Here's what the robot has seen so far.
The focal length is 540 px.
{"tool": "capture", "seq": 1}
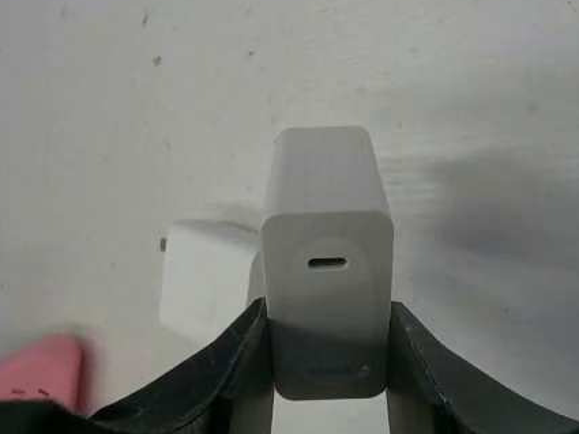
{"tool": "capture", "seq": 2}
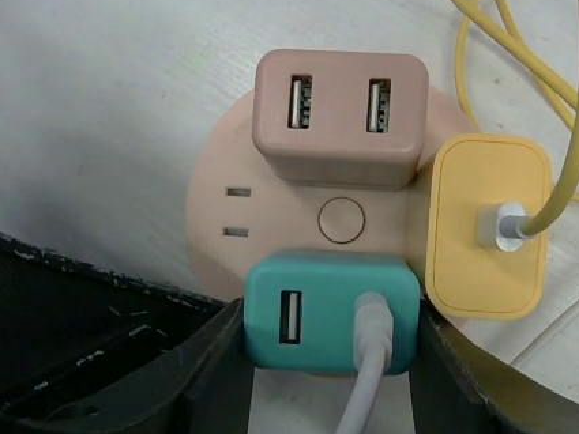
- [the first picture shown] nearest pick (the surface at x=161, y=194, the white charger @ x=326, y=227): The white charger @ x=326, y=227
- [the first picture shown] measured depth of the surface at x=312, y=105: 23.7 centimeters
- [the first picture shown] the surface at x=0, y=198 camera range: 43.9 centimeters
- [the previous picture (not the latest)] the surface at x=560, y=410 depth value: 16.9 centimeters
